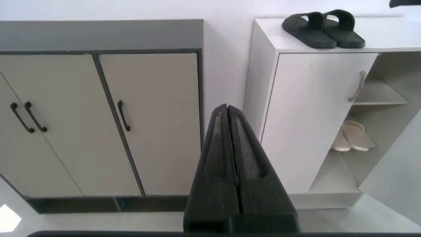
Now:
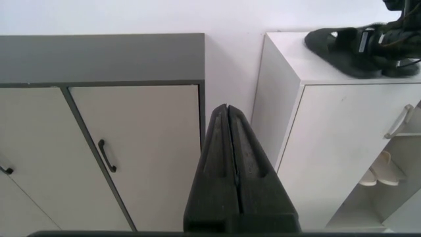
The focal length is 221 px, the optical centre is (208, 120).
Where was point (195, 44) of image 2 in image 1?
[195, 26]
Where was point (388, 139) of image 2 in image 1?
[351, 103]
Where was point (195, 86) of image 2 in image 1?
[195, 54]
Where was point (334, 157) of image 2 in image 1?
[309, 119]
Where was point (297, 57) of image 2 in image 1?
[276, 35]
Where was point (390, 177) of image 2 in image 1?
[361, 144]
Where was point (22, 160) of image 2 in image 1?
[55, 120]
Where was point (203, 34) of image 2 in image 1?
[202, 20]
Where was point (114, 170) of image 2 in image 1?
[128, 130]
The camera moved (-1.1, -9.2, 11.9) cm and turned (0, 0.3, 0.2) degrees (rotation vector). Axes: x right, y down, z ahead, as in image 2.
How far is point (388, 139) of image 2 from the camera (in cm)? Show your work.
Match in image 1: (351, 103)
Lens distortion: small
Without the rotation = (351, 103) rotated by (0, -0.3, -0.2) degrees = (349, 103)
Disparity in x = 349 − 388 = -39 px
Pixels from centre = 349 − 208 = 141 px
Depth = (focal length × move right − pixels from centre × move ahead) / disparity = (221 × (-1.1) − 141 × 11.9) / (-39) = (-243.1 − 1677.9) / (-39) = -1921 / (-39) = 49.3 cm
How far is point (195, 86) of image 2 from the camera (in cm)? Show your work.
Match in image 1: (195, 54)
Lens distortion: small
Without the rotation = (195, 54) rotated by (0, -0.3, -0.2) degrees = (194, 54)
Disparity in y = 54 − 86 = -32 px
Pixels from centre = 54 − 120 = -66 px
Depth = (focal length × move down − pixels from centre × move ahead) / disparity = (221 × (-9.2) − (-66) × 11.9) / (-32) = (-2033.2 − (-785.4)) / (-32) = -1247.8 / (-32) = 39.0 cm
